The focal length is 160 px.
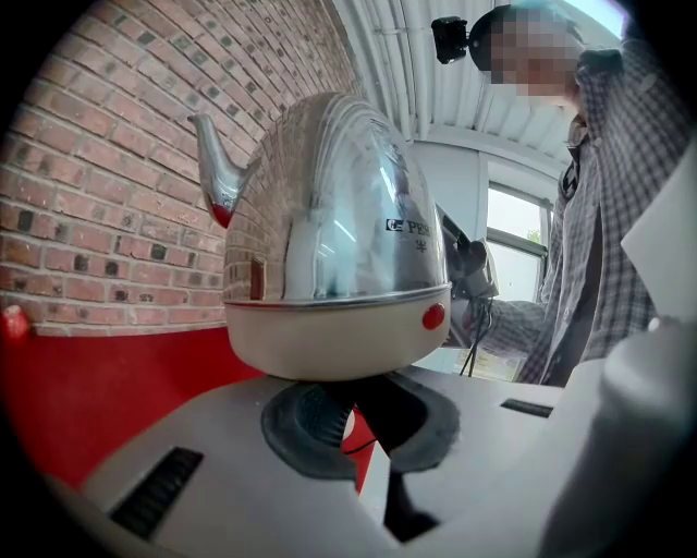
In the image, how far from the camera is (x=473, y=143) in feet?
3.783

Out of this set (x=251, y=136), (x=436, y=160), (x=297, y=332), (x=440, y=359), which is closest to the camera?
(x=297, y=332)

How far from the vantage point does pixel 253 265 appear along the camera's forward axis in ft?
0.256

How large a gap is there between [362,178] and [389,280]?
0.055 meters

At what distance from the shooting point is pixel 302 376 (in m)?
0.069

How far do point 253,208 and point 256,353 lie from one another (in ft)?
0.261

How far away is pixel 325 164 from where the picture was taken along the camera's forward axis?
2.91 inches

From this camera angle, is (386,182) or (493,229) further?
(493,229)

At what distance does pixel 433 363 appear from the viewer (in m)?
1.167

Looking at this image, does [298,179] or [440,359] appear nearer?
[298,179]

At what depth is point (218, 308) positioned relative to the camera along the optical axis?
482mm

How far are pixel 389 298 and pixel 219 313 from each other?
2.126ft

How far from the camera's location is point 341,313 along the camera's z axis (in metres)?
0.065

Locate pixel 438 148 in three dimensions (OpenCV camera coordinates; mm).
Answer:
(917, -1332, 1337)

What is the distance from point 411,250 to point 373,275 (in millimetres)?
27

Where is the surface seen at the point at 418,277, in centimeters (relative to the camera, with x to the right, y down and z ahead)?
(3.6, 0.1, 8.2)

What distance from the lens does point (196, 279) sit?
39.2 cm
